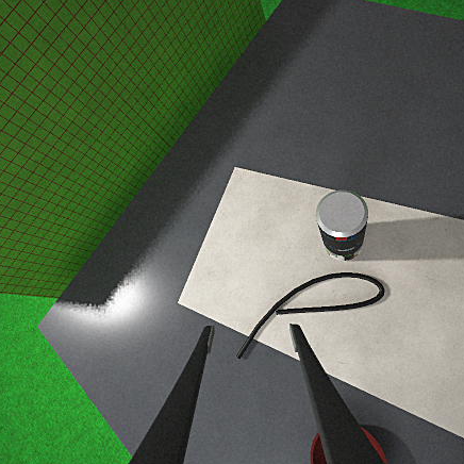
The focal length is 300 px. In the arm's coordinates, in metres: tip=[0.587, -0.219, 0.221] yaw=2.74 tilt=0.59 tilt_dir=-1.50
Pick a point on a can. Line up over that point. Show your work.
Can: at (342, 224)
Going straight down, the gripper lands at: (310, 325)
Offset right in the picture: about 0.056 m
Offset up in the picture: about 0.099 m
Picture right, in the arm's axes = (cos(yaw), sin(yaw)) = (cos(2.74), sin(2.74)) = (-0.920, 0.391)
Picture up, in the arm's axes = (-sin(yaw), cos(yaw)) = (-0.391, -0.920)
Move = offset right * picture right + offset up * picture up = 0.056 * (-0.920, 0.391) + 0.099 * (-0.391, -0.920) = (-0.090, -0.069) m
Goal = tip + move = (0.587, -0.219) + (-0.090, -0.069) = (0.497, -0.288) m
Distance to move = sqrt((-0.090)^2 + (-0.069)^2) = 0.113 m
Lined up before the move (within 0.02 m)? 0.113 >= 0.02, so no
